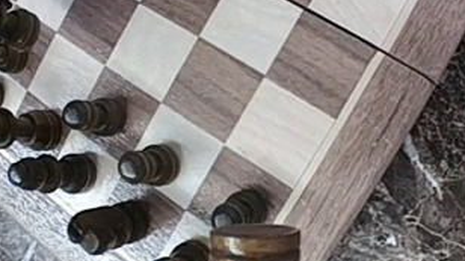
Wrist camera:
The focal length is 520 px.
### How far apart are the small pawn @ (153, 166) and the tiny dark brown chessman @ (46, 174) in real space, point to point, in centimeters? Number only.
4.0

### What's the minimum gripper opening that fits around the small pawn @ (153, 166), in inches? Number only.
0.5

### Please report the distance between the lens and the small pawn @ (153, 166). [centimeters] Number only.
18.0

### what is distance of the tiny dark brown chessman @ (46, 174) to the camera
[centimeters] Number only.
17.5

